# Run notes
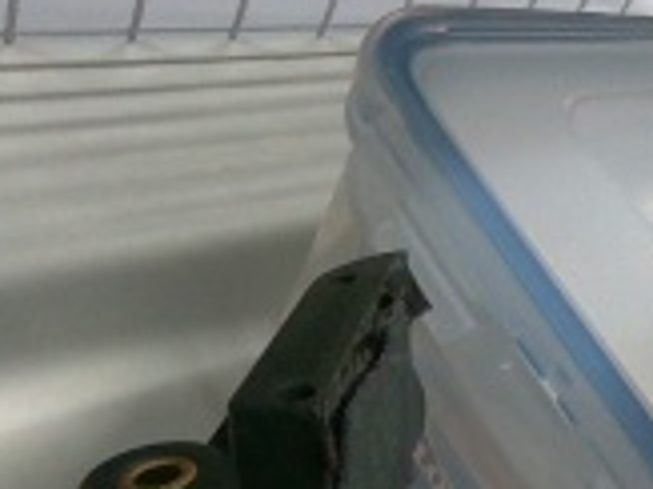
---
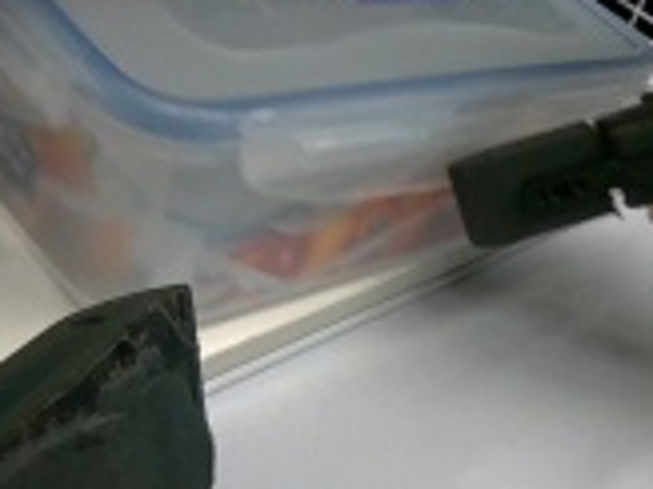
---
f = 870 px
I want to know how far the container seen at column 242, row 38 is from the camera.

8.3 inches

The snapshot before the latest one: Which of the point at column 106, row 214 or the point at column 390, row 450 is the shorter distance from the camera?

the point at column 390, row 450

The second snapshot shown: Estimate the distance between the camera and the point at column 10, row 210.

9.5 inches

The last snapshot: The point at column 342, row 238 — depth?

9.4 inches

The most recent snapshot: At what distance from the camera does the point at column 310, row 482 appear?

8.5 inches

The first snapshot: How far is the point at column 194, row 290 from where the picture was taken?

6.8 inches

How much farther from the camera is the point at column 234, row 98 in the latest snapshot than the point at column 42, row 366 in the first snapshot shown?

1.4 inches

